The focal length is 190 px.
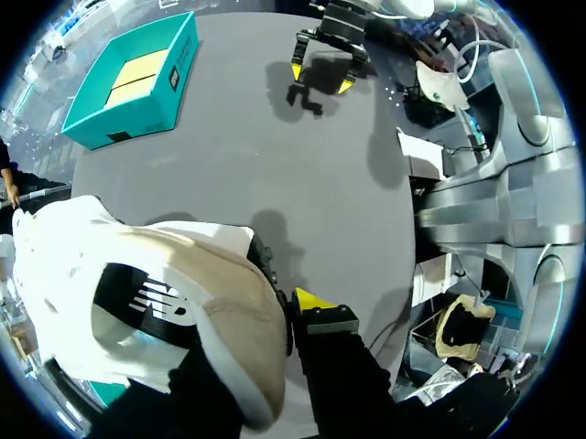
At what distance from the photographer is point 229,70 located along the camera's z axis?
0.395 m

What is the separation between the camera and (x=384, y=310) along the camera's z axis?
0.426 metres

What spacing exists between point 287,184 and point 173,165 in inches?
10.03

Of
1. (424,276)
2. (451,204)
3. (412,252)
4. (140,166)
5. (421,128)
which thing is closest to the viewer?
(140,166)

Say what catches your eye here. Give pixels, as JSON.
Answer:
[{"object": "white shoe", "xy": [156, 301]}]

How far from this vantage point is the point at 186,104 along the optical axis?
0.369m

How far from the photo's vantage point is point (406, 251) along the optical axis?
17.79 inches

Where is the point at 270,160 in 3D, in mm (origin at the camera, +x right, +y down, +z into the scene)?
(-34, -124, 399)

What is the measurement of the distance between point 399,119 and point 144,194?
1.981m

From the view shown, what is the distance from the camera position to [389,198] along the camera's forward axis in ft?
1.479

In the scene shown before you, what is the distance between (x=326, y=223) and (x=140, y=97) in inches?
17.91

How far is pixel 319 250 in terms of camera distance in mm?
405

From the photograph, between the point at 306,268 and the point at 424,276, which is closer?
the point at 306,268

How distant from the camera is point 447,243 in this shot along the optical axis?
2.041ft

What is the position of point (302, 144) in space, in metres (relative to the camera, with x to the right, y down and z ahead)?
(0.036, -0.170, 0.416)

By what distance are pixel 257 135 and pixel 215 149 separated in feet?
0.318

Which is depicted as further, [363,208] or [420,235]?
[420,235]

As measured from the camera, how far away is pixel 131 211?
1.082ft
